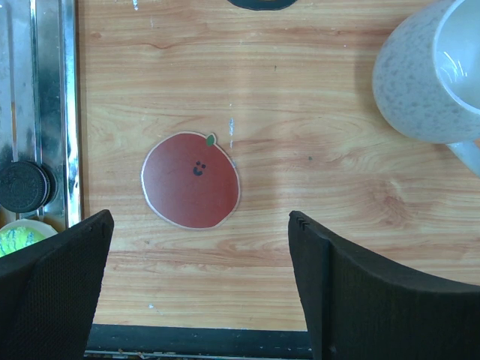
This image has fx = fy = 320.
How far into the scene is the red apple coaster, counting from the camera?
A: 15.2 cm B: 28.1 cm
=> B
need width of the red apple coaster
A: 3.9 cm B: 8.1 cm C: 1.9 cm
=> B
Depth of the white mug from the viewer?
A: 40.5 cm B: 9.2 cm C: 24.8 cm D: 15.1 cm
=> C
